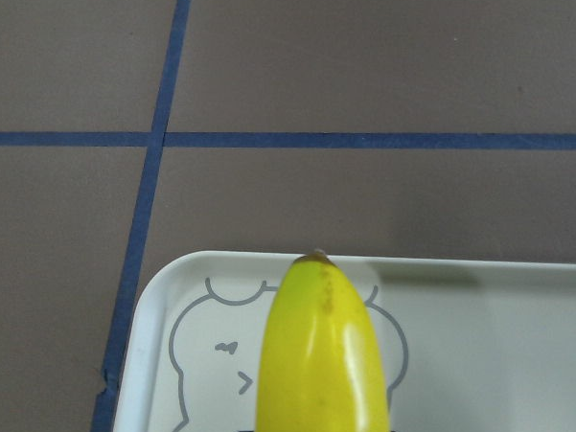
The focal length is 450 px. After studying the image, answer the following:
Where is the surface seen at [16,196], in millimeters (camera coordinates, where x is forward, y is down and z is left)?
(261, -11, 160)

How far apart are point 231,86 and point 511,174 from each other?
16.5 cm

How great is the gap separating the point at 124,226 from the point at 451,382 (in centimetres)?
18.4

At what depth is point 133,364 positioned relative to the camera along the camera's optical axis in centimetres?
20.9

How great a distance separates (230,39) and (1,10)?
0.18m

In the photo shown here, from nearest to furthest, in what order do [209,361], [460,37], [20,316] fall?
[209,361]
[20,316]
[460,37]

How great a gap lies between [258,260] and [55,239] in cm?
11.9

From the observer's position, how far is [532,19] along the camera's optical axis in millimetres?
262

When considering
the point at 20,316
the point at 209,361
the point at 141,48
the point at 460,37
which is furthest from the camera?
the point at 141,48

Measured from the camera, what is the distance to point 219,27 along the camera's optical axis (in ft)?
0.94

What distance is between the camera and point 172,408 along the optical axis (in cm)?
20.8

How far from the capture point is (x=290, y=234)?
0.766 ft

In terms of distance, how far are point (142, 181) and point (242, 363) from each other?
0.386 feet

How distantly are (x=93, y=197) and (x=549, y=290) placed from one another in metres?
0.24

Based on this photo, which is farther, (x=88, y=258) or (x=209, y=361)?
(x=88, y=258)

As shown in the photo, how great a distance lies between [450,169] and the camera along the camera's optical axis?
9.30 inches

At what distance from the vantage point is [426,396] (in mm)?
198

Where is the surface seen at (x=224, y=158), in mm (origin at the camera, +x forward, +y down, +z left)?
(254, -33, 36)

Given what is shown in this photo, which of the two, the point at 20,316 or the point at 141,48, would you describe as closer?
the point at 20,316

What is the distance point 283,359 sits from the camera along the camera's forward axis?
127 mm

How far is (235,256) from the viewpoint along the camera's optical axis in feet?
0.73

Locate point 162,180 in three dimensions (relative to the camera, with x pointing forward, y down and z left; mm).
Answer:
(254, -20, 72)
